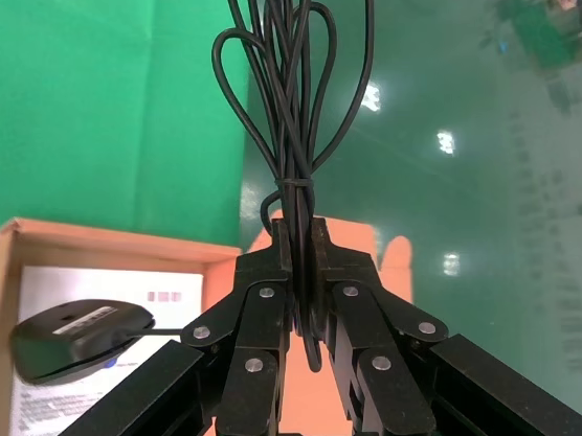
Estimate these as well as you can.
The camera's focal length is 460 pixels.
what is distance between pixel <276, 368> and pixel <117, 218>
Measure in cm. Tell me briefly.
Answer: Straight-line distance, pixel <276, 368> to pixel <117, 218>: 31.6 centimetres.
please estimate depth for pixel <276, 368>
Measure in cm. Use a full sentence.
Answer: The camera sees pixel <276, 368> at a depth of 8.9 centimetres.
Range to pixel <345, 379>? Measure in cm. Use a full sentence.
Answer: Pixel <345, 379> has a depth from the camera of 10.1 centimetres.
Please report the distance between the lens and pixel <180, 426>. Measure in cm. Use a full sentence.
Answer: Seen from the camera, pixel <180, 426> lies at a depth of 8.8 centimetres.
